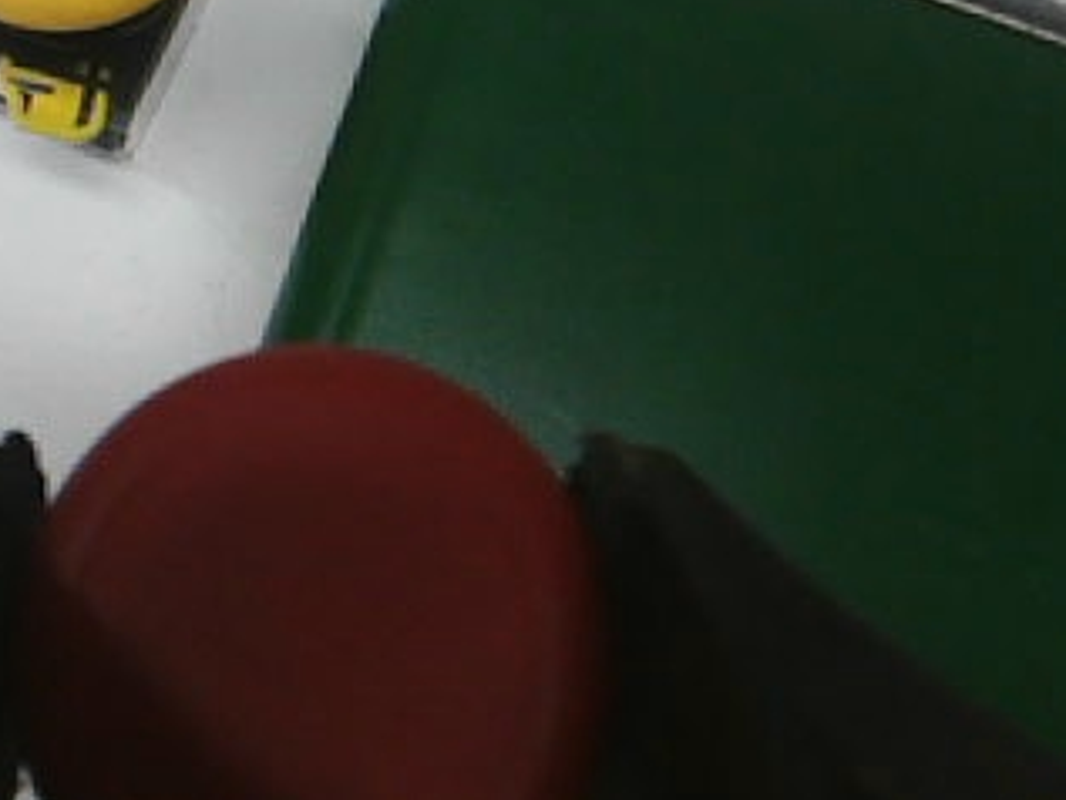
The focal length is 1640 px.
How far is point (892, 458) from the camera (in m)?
0.18
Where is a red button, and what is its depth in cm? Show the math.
Pixel: (311, 623)
Edges: (25, 662), (600, 662)
Apparent span = 600 - 25 = 575 px
Physical span: about 3.8 cm
Depth = focal length * physical span / apparent span = 1640 * 3.8 / 575 = 10.8 cm
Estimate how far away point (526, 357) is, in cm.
18.4
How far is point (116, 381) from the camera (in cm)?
24.9
